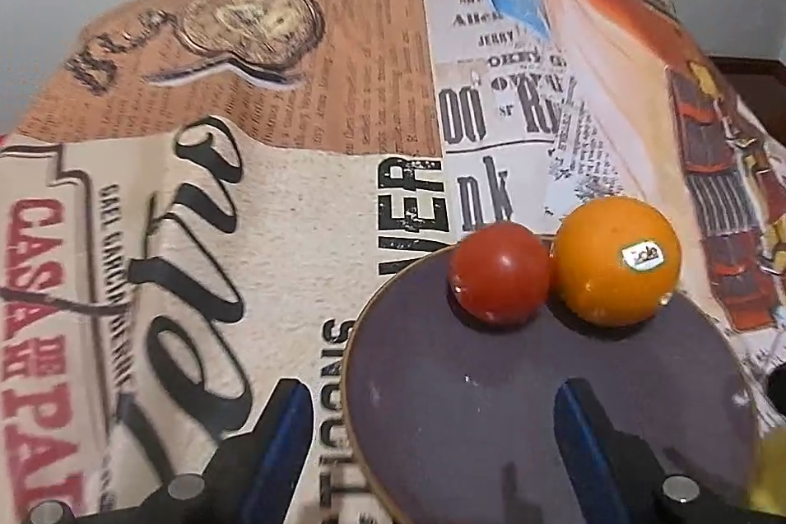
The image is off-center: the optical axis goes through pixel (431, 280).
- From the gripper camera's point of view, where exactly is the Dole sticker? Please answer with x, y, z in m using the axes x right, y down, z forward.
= (0.097, -0.001, 0.222)
